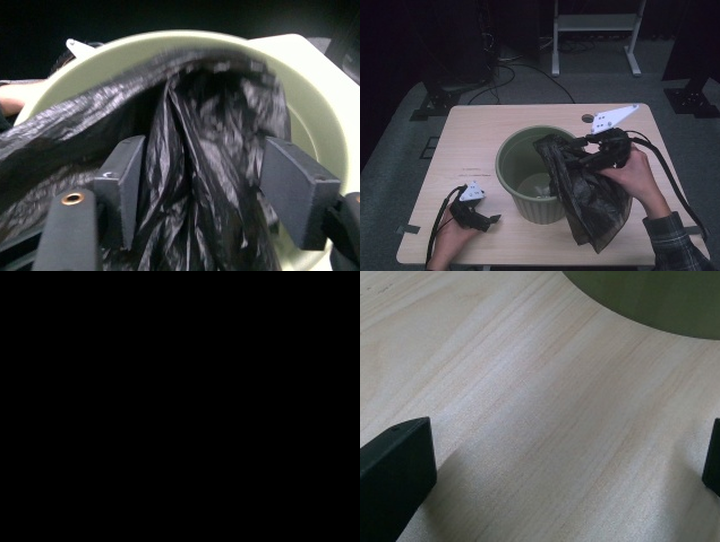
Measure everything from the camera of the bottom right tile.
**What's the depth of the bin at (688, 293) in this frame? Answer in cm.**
about 10.6 cm

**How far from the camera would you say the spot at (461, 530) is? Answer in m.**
about 0.090 m

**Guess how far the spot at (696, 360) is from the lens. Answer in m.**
about 0.119 m

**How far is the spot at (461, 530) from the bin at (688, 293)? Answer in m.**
about 0.119 m

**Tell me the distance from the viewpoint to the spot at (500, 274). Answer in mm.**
about 145 mm

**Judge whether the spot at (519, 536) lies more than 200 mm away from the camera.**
no

